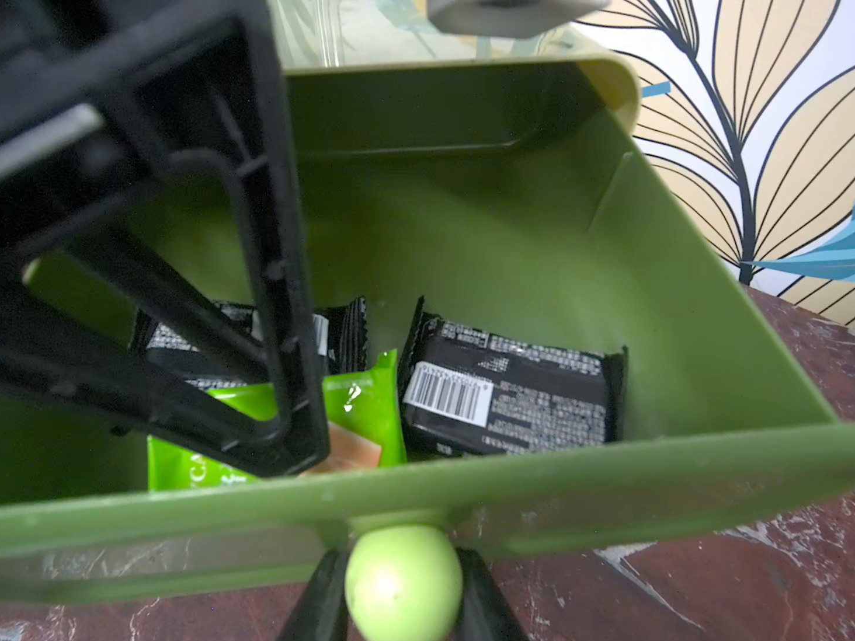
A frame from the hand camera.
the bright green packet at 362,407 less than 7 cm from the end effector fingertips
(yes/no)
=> Yes.
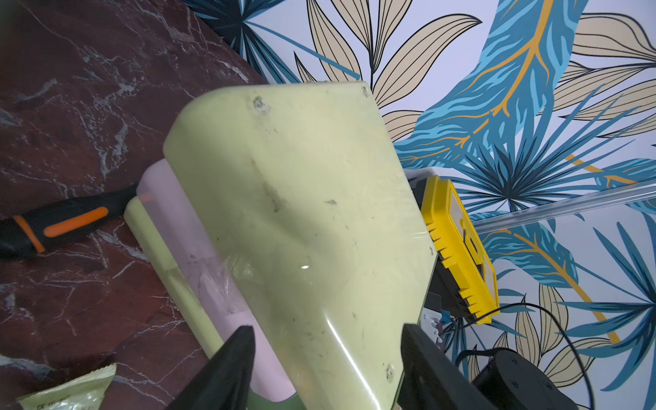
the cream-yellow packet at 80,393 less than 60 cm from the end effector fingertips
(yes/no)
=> Yes.
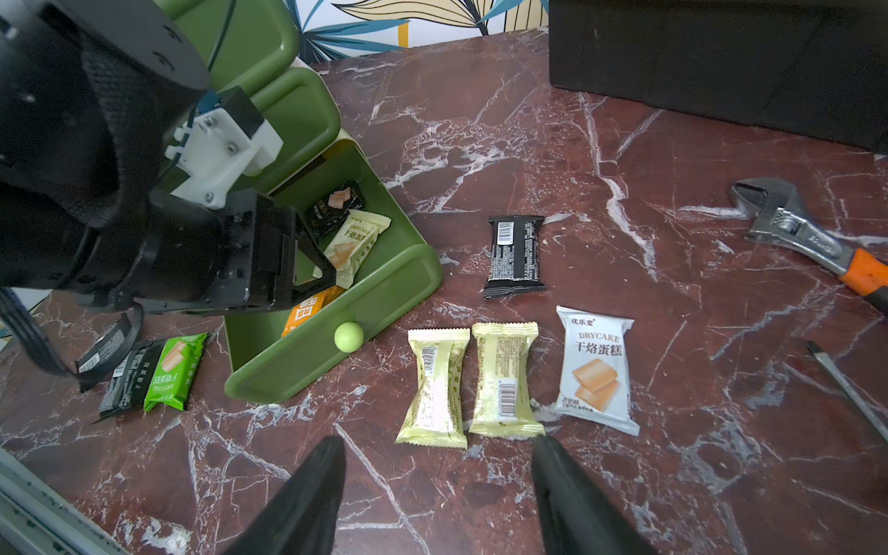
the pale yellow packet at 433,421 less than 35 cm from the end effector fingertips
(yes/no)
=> Yes.
